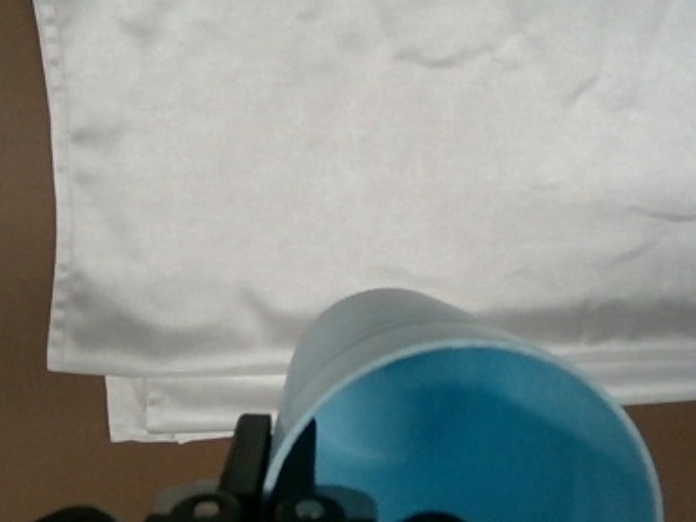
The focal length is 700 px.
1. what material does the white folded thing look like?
It looks like woven fabric.
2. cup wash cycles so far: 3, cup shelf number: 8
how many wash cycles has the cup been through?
The cup has been through 3 wash cycles.
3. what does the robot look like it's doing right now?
It seems to be holding or moving a cup over a folded cloth.
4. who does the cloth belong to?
Can't tell from the photo.
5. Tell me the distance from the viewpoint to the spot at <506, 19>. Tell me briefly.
Somewhere near 0.44 m.
